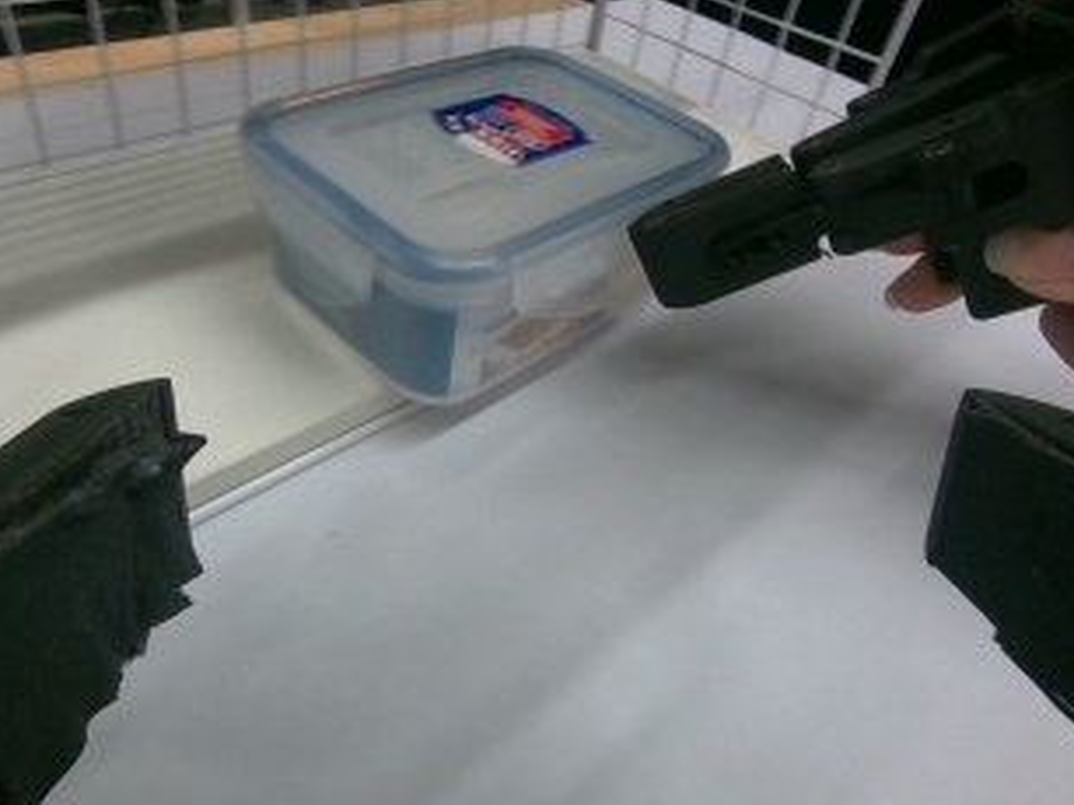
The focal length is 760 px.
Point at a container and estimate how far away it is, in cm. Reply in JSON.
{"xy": [477, 211], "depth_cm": 18.5}
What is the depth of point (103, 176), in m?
0.264
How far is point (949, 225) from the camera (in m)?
0.154
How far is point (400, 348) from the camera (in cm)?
18.8
